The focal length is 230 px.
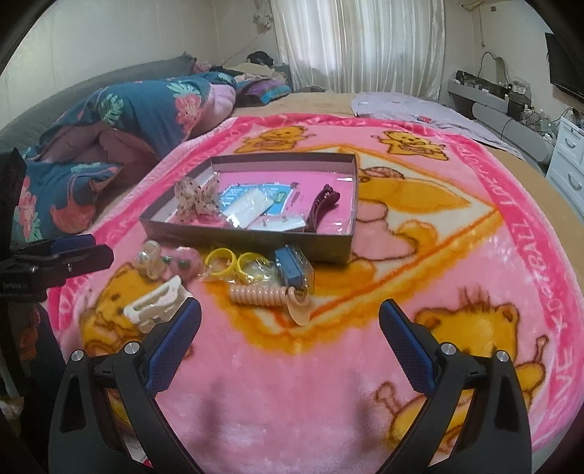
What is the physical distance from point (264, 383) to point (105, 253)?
154 mm

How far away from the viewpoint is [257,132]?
0.659 m

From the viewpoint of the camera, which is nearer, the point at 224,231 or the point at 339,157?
the point at 224,231

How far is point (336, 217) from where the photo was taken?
0.940 ft

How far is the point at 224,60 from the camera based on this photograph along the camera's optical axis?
194.4cm

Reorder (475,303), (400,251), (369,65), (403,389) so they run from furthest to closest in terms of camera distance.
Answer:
1. (369,65)
2. (400,251)
3. (475,303)
4. (403,389)

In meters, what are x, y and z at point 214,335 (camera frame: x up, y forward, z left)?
(-0.085, 0.178, 0.066)

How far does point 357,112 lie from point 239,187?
0.598m

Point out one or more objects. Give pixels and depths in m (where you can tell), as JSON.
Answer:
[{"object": "floral quilt", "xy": [146, 106], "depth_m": 0.439}, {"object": "coiled peach hair tie", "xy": [257, 294]}]

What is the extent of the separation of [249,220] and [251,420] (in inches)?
9.22

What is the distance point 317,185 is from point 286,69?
252.5cm

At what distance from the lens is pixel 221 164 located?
442mm

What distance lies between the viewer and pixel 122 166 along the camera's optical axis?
485 mm

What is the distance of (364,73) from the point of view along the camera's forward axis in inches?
76.49

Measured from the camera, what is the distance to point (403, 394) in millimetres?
124

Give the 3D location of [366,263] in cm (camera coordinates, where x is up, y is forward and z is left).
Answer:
(-2.6, 23.2, -8.3)

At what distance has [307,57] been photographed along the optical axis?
6.549ft

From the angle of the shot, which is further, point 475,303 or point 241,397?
point 475,303
